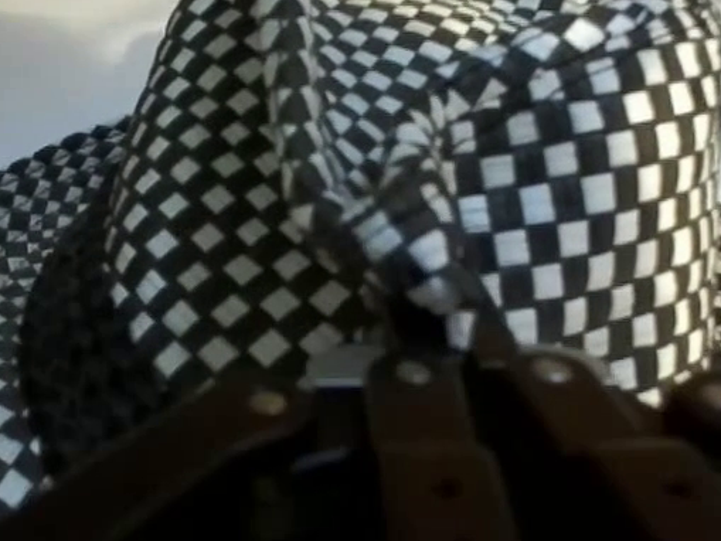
(1) How far is the spot at pixel column 571, row 308 located from the checkered fedora at column 227, row 269, in centimeters? No need to be exact.
Solution: 6
(2) State how much farther from the camera the checkered fedora at column 227, row 269 is than the spot at pixel column 37, row 537. (Unit: centimeters) No need to be exact.
Solution: 9
(3) Which is closest to the camera between the spot at pixel column 655, row 513 and the spot at pixel column 41, row 479?
Solution: spot at pixel column 655, row 513
(4) Estimate the camera's range to the spot at pixel column 167, row 244. (Unit: centimeters) No need to be exact.
Solution: 19
(5) So how far away from us is the spot at pixel column 502, row 166 in this picture, in centimeters? No need to be exact.
Solution: 18
